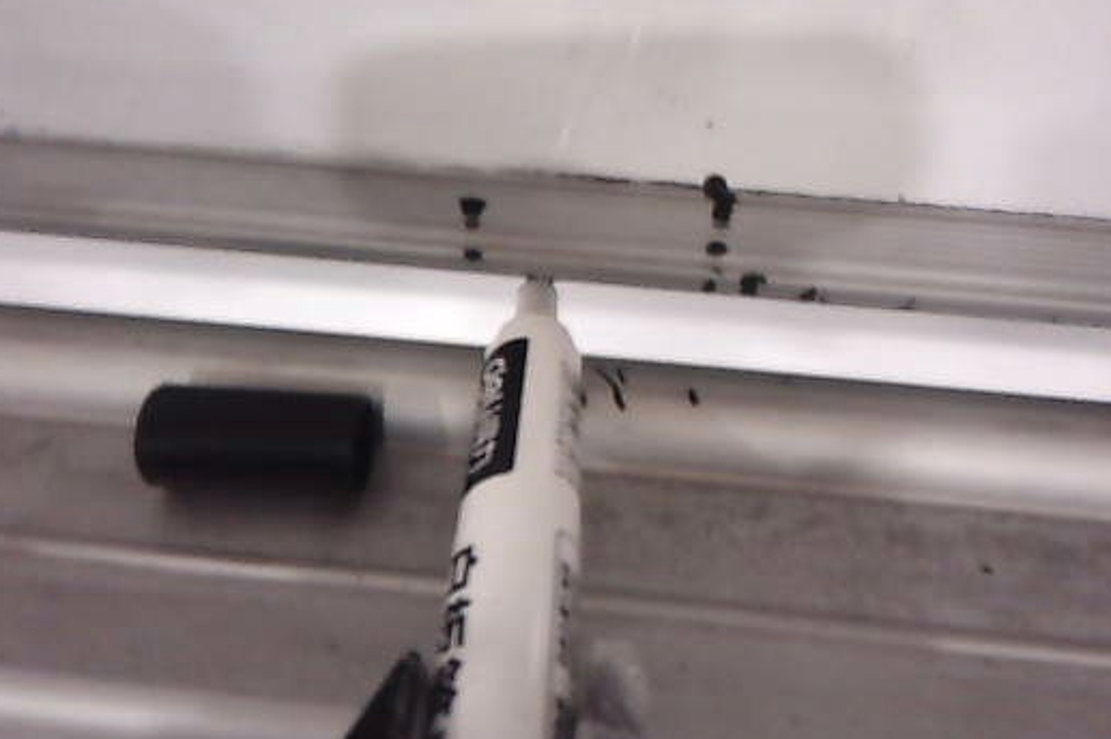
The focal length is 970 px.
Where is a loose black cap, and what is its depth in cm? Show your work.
Position in the image: (261, 439)
Endpoints: (134, 439), (381, 454)
Span in the image = √((381 − 134)² + (454 − 439)²) = 247 px
Physical span ≈ 3.5 cm
Depth = focal length × physical span ÷ span in the image = 970 × 3.5 ÷ 247 = 13.7 cm
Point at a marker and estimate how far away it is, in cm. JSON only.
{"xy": [503, 578], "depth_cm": 10.4}
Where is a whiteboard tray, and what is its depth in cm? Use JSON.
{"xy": [959, 514], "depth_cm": 14.4}
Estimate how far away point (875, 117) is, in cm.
13.3
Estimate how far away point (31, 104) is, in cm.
14.6
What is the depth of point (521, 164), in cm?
14.4
